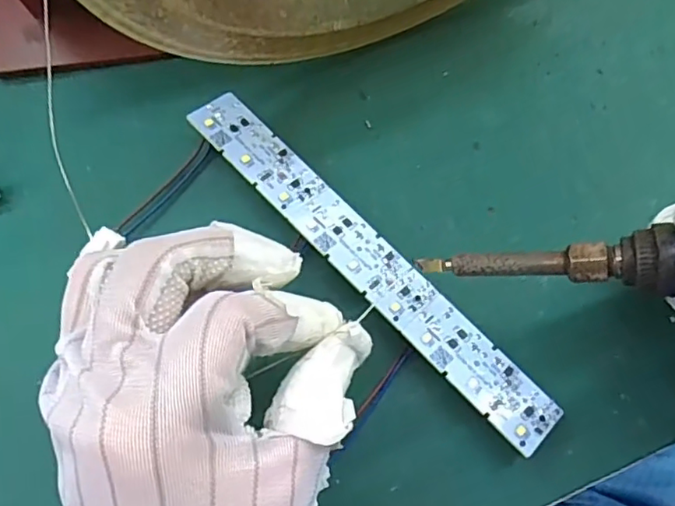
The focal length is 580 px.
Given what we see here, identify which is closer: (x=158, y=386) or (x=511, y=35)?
(x=158, y=386)

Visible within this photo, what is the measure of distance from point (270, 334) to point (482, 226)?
0.119 meters

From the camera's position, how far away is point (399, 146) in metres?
0.262

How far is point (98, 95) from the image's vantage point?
28.4 centimetres

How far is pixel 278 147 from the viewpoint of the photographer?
0.255m

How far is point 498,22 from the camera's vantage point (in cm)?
27.8

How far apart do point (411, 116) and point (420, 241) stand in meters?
0.061

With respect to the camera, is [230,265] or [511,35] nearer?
[230,265]

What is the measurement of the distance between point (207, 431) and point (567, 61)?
228 millimetres

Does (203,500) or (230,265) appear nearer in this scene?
(203,500)

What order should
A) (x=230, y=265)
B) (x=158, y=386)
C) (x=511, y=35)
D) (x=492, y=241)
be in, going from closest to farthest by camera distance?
(x=158, y=386), (x=230, y=265), (x=492, y=241), (x=511, y=35)

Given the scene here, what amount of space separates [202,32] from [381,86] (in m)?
0.090

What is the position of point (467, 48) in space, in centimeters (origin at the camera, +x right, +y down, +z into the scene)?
(6.2, -9.8, 27.4)

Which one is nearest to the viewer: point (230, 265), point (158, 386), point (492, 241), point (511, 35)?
point (158, 386)

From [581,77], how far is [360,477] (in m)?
0.203

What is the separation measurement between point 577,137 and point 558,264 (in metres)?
0.099

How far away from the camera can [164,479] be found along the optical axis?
144 millimetres

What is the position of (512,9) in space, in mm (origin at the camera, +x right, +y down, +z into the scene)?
(86, -119, 279)

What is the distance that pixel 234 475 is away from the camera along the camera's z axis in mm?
153

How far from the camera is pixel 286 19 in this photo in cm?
24.1

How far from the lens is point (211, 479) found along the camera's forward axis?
15.0cm

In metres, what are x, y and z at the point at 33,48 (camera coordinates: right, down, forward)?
(-0.143, -0.097, 0.285)

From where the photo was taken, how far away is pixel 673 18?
0.272m
